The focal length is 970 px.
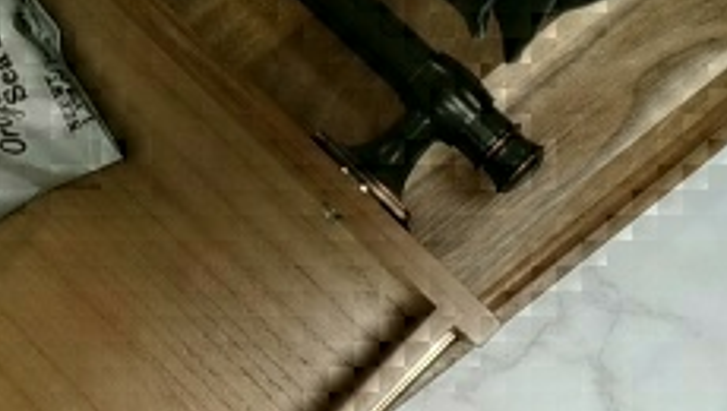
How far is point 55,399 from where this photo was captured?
42.0cm

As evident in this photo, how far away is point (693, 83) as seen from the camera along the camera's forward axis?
0.441 meters

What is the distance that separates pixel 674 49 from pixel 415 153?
0.479ft

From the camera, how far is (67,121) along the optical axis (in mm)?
393

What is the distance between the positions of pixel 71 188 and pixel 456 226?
0.173 metres

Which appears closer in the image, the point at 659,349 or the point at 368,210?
the point at 368,210

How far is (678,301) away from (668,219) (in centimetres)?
3.7

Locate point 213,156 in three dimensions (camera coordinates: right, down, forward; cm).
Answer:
(-6.7, -2.2, 42.9)

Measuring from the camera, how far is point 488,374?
0.447 m

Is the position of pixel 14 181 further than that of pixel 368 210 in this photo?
Yes

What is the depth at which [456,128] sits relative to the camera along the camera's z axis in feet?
1.225

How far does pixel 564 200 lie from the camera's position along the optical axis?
43.8cm

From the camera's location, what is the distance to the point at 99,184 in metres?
0.428

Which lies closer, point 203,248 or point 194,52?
point 194,52

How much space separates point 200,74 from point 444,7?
5.42 inches

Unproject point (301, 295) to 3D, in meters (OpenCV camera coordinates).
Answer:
(-0.027, 0.039, 0.423)

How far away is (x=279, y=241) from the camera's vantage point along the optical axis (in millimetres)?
426

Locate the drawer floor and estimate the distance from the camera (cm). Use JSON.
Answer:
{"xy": [143, 311], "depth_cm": 42.2}
